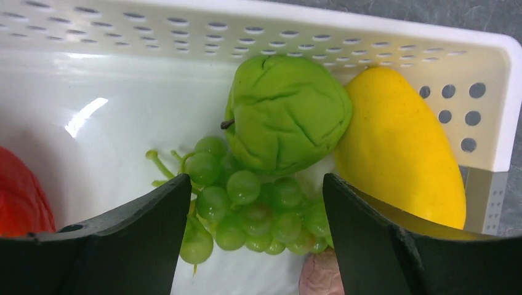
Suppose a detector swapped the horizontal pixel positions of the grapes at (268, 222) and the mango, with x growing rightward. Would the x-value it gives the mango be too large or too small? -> Too small.
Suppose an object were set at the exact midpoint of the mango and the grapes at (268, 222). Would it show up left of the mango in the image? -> Yes.
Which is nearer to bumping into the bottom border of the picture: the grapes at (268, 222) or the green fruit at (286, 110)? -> The grapes.
